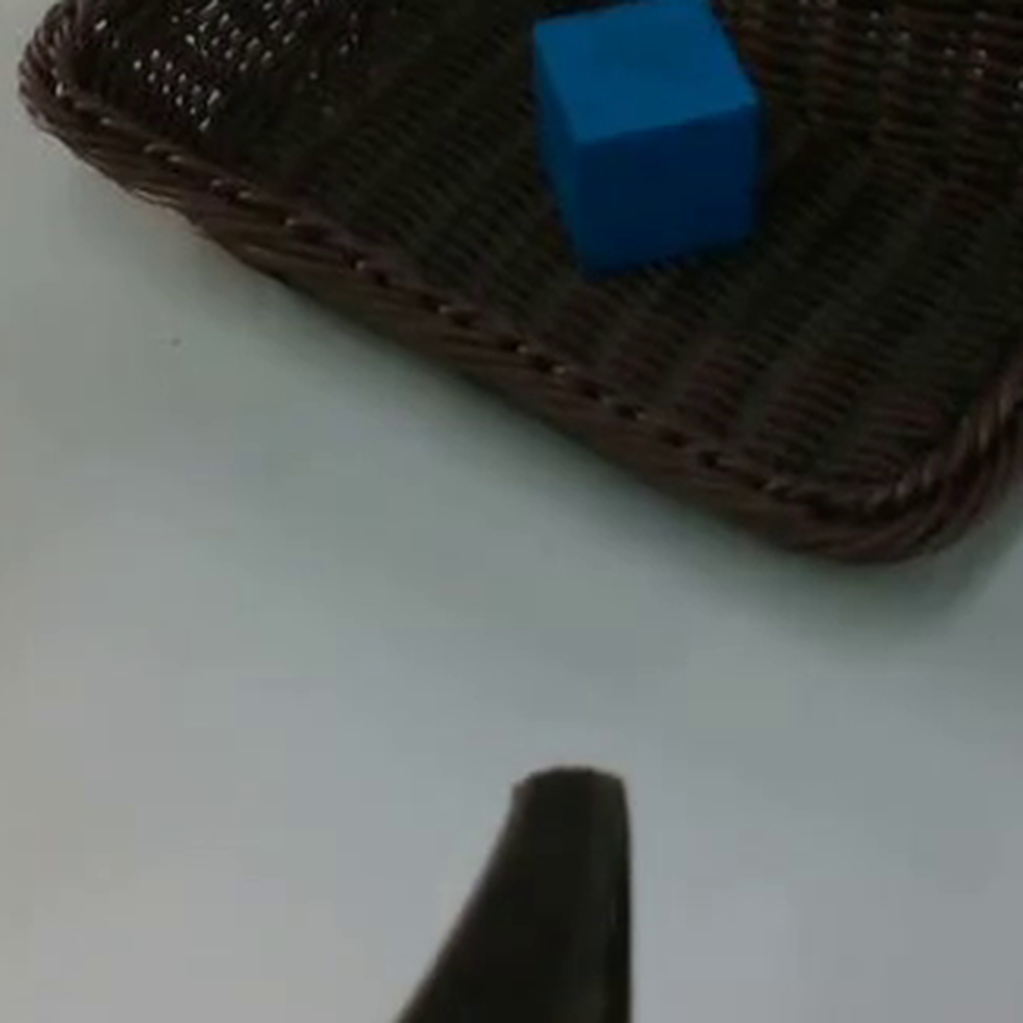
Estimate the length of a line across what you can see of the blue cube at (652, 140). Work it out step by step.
Physical size: about 7.0 cm
Opposite edges: (622, 3), (678, 257)
Size in the image = sqrt((678 - 622)^2 + (257 - 3)^2) = 260 px
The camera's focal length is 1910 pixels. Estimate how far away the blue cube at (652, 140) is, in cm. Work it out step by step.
Depth = focal length * physical size / size in the image = 1910 * 7.0 / 260 = 51.4 cm
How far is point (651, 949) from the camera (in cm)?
40.7
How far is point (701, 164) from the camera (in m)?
0.50
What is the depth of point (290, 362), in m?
0.52
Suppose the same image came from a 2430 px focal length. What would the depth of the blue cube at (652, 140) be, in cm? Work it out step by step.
Depth = focal length * physical size / size in the image = 2430 * 7.0 / 260 = 65.4 cm
